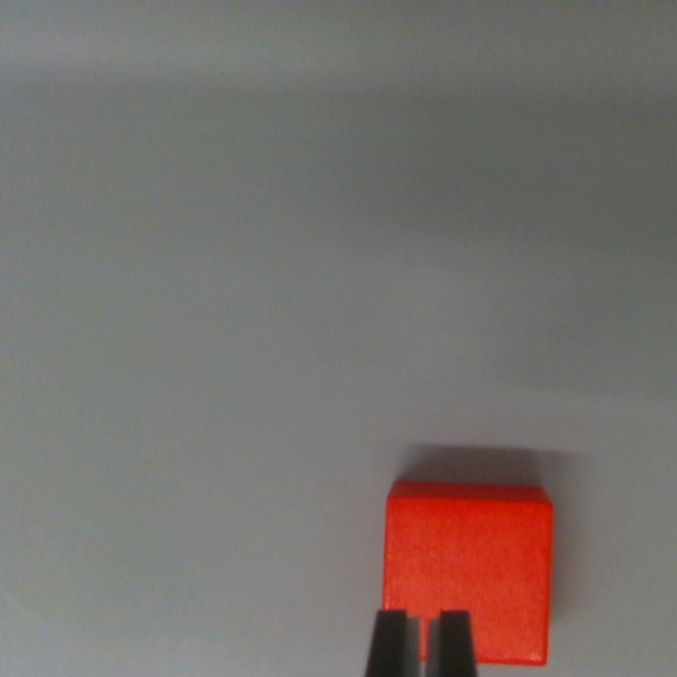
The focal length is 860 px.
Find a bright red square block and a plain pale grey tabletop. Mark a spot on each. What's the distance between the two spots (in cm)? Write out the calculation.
Bright red square block: at (468, 564), depth ≈ 22.5 cm
Plain pale grey tabletop: at (181, 353), depth ≈ 24.5 cm
Gap in the image plane ≈ 9.8 cm
Depth gap = 24.5 - 22.5 = 2.0 cm
Straight-line distance = √(gap in the image plane² + depth gap²) = √(9.8² + 2.0²) = 10.0 cm
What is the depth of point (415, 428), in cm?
24.4
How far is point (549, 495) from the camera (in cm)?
24.4
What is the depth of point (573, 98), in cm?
24.0
